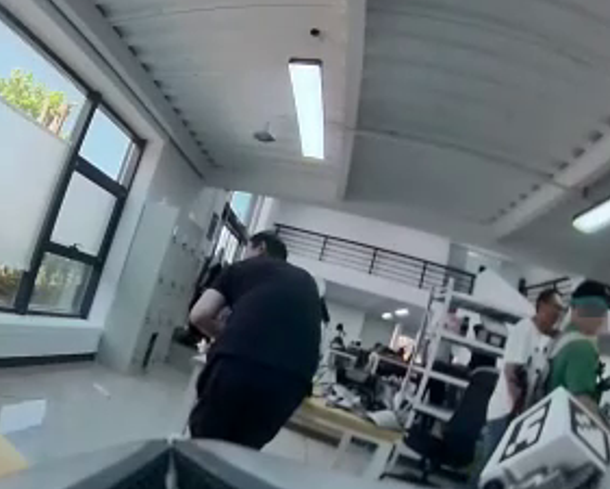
- How far does the spot at pixel [72, 127] lie from the point of view of this shot?
(a) 1.9 ft
(b) 3.7 ft
(c) 7.3 ft
- (c) 7.3 ft
- How far off is the spot at pixel [168, 290] from whoever took this picture?
(a) 19.2 ft
(b) 35.5 ft
(c) 65.6 ft
(d) 10.4 ft
- (d) 10.4 ft
- Give an estimate of the distance between the spot at pixel [185, 146] and the spot at pixel [168, 290].
(a) 5.5 ft
(b) 3.6 ft
- (a) 5.5 ft
- Let me know the depth of the spot at pixel [137, 331].
(a) 9.0 ft
(b) 4.2 ft
- (a) 9.0 ft
- Note to self: check how much farther the spot at pixel [454, 398] is from the camera than the spot at pixel [100, 270].
(a) 2.4 ft
(b) 3.8 ft
(c) 1.5 ft
(d) 5.9 ft
- (a) 2.4 ft
